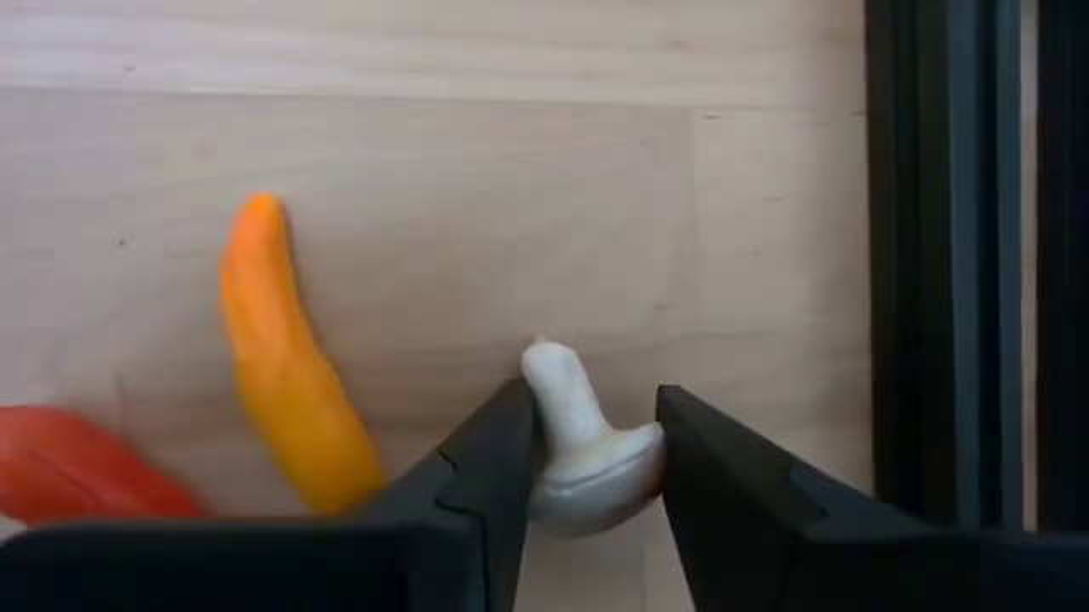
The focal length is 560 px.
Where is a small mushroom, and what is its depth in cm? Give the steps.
Location: (599, 483)
Endpoints: (547, 438), (661, 431)
Apparent span = sqrt((661 - 547)^2 + (438 - 431)^2) = 114 px
True span: about 1.9 cm
Distance from the camera = focal length * true span / apparent span = 560 * 1.9 / 114 = 9.3 cm
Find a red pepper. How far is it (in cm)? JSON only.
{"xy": [74, 473], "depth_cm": 7.7}
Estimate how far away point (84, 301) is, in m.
0.085
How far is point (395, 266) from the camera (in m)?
0.096
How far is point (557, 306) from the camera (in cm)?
10.4
